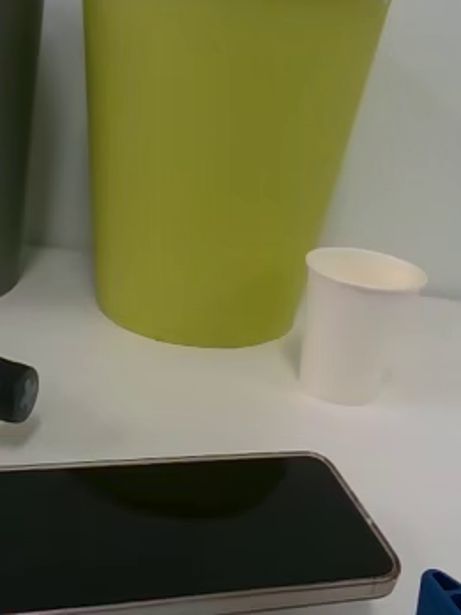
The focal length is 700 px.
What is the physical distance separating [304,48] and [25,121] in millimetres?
206

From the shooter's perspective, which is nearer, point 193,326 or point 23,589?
point 23,589

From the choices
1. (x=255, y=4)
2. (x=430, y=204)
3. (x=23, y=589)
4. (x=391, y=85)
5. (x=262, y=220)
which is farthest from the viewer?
(x=430, y=204)

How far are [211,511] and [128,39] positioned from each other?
28.4 cm

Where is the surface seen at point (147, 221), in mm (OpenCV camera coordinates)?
(-55, -55, 460)

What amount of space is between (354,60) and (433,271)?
0.26 m

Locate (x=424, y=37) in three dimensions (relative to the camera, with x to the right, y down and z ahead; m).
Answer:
(0.147, -0.204, 0.574)

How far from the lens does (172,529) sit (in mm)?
251

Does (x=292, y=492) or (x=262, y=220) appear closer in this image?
(x=292, y=492)

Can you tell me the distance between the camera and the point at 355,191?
2.047ft

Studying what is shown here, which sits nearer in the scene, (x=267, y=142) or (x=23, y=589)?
(x=23, y=589)

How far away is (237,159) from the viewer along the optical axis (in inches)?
17.15

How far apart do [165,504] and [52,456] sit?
4.14 inches

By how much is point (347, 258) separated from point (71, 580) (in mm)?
298

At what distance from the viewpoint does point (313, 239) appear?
50.6 centimetres

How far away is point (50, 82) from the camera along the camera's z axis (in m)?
0.59

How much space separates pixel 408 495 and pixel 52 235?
0.42 m

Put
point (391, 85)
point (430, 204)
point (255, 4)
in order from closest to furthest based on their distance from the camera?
point (255, 4), point (391, 85), point (430, 204)

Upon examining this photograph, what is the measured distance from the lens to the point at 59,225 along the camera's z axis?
63.8 cm

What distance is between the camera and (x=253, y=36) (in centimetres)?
40.1

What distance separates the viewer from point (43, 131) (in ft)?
1.98

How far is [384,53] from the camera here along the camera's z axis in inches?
22.81

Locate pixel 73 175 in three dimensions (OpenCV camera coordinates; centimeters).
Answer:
(-13.9, -11.5, 62.0)
